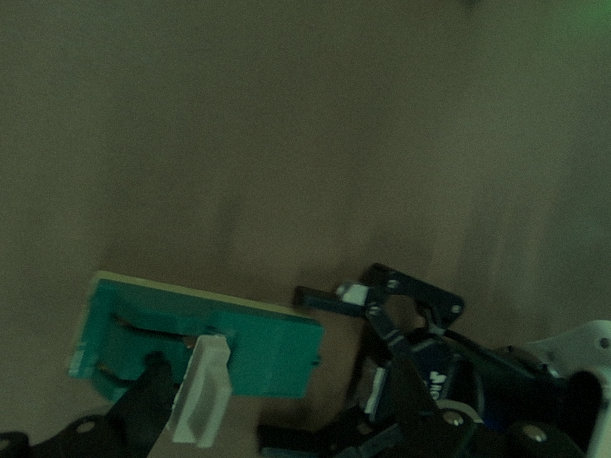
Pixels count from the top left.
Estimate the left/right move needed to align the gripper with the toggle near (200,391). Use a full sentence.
The lateral shift required before the jaws line up with the toggle near (200,391) is 29 mm left.
